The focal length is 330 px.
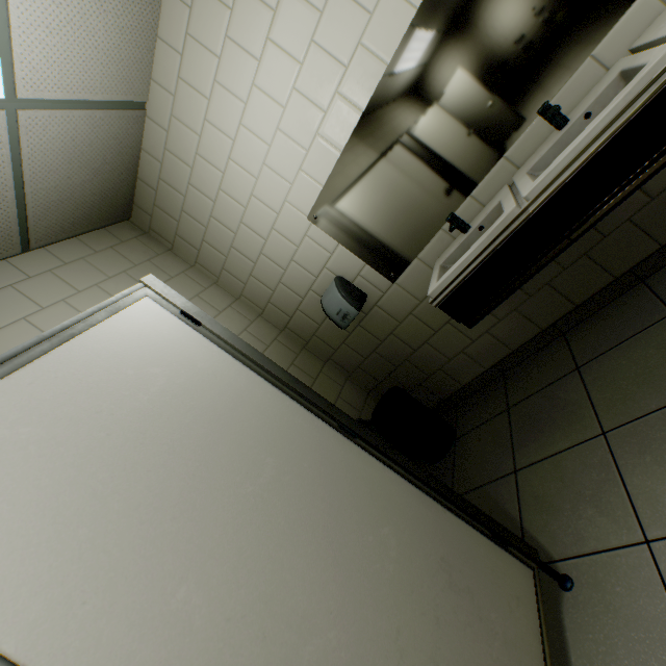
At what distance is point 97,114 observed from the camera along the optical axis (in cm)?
211

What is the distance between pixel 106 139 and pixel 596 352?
3.40m

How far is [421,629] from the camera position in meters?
0.91

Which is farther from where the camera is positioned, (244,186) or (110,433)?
(244,186)

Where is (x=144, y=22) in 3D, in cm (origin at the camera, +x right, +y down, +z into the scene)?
(-114, -187, 200)

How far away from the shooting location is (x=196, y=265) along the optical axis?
9.98ft

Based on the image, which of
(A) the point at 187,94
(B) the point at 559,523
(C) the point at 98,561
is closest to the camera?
(C) the point at 98,561

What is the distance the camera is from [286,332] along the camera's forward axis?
3.11 metres

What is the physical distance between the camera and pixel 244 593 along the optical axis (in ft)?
2.51

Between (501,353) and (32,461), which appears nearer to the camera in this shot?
(32,461)

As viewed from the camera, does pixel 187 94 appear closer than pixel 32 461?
No

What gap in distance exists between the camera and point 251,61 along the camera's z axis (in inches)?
80.0

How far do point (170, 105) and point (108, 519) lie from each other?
2655mm

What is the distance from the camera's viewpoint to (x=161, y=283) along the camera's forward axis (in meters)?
1.19

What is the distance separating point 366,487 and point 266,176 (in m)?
2.15

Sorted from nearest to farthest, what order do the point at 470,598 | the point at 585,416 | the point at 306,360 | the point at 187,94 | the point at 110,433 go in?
the point at 110,433 < the point at 470,598 < the point at 585,416 < the point at 187,94 < the point at 306,360

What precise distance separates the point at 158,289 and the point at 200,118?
179 cm

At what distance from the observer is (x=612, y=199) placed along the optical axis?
138 centimetres

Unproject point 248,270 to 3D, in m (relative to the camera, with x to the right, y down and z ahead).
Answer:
(-0.73, -0.54, 2.87)

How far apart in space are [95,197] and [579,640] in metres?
3.63

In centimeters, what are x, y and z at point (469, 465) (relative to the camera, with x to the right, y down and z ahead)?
(92, 89, 223)

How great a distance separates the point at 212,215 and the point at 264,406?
2133mm

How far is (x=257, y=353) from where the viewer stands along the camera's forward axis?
1212 mm
